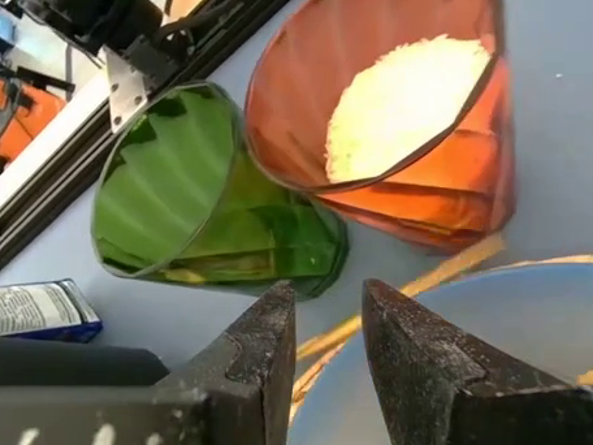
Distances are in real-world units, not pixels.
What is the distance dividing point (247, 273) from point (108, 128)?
32.5 cm

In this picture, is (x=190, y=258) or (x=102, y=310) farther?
(x=102, y=310)

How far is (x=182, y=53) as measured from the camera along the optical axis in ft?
1.238

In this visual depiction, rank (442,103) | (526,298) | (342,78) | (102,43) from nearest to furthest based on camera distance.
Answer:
(526,298) < (442,103) < (342,78) < (102,43)

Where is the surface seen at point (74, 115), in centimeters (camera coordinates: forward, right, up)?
(50.1, -26.4, 12.8)

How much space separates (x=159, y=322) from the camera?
304 mm

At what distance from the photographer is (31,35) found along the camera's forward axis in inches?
130.86

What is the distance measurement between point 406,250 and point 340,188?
11.1 cm

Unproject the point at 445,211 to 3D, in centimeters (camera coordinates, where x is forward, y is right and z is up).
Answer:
(14.4, 5.1, 0.4)

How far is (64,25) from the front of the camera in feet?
1.072

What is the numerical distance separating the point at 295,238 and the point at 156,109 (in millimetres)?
84

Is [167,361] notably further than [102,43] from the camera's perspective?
No

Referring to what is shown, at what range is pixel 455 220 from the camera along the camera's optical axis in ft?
0.504

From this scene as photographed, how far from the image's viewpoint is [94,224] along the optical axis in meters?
0.185

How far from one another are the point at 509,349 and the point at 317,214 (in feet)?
0.334

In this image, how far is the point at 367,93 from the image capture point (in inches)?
6.78

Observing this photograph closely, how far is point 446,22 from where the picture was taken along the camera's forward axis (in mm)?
147
